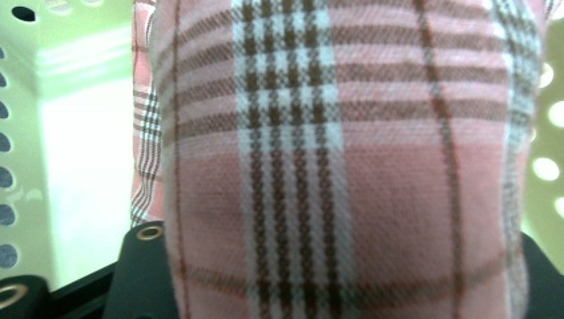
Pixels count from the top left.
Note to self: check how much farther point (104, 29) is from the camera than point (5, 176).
1.3 inches
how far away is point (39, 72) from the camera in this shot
5.5 inches
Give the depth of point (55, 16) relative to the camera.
5.2 inches
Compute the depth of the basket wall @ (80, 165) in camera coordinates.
5.1 inches
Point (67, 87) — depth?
5.5 inches
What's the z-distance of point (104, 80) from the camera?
5.5 inches
